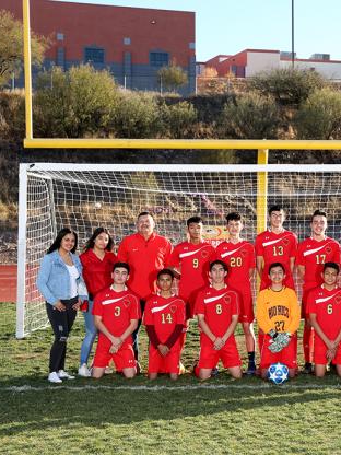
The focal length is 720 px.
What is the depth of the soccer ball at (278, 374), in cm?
573.8
